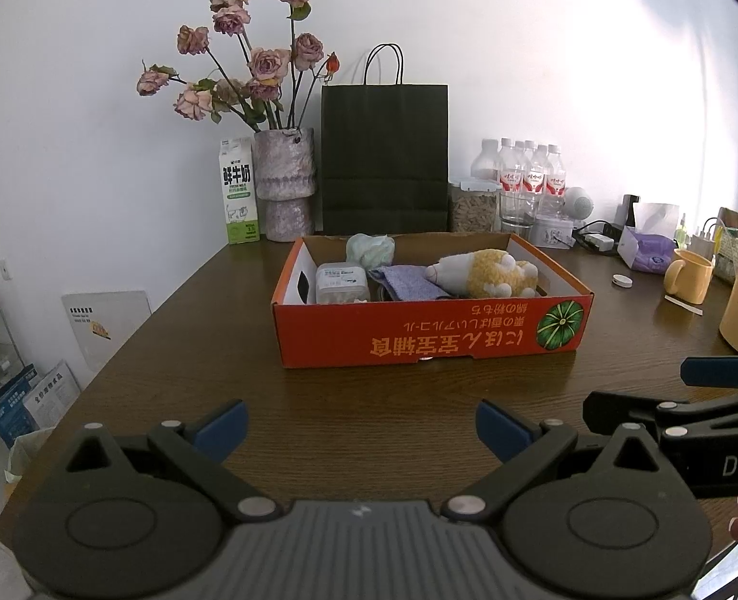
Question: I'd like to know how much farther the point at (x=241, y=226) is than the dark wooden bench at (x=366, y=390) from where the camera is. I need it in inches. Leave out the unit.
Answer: 16.9

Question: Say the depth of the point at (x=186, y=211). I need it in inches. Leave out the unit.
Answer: 32.6

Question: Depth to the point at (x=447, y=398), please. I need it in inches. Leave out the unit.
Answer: 12.1

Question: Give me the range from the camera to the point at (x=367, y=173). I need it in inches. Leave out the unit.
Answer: 27.0

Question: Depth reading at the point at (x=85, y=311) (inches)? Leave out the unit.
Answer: 37.6

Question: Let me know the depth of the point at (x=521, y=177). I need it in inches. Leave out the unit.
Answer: 29.1

